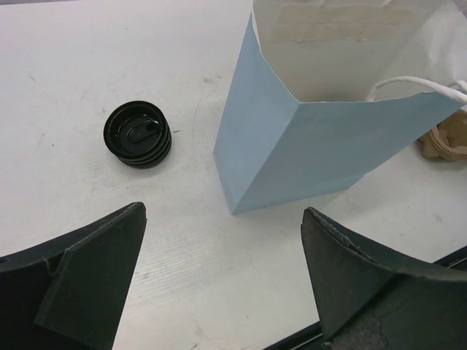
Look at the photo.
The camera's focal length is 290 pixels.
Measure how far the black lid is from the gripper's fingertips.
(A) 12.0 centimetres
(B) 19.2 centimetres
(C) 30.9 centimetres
(C)
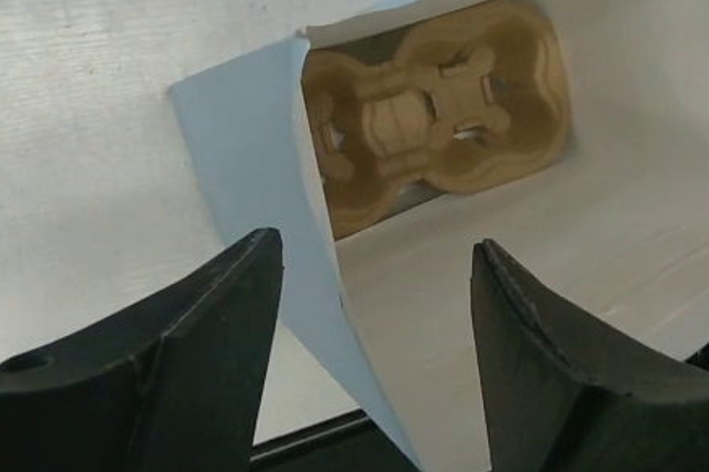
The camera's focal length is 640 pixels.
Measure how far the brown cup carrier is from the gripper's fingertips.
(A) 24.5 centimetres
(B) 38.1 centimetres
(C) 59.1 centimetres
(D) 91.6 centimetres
(A)
